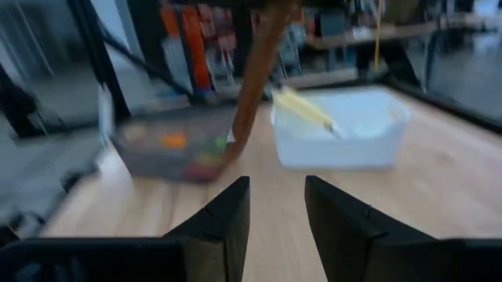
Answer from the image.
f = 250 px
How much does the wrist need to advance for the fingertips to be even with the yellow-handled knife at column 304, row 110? Approximately 13.4in.
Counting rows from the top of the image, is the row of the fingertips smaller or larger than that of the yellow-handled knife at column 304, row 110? The row number is larger for the fingertips.
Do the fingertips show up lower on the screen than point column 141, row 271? No.
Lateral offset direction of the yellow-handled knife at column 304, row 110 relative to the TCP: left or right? The answer is right.
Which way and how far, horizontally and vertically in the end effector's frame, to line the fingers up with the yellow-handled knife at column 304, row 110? You'd move 3.2in to the right and 1.9in down.
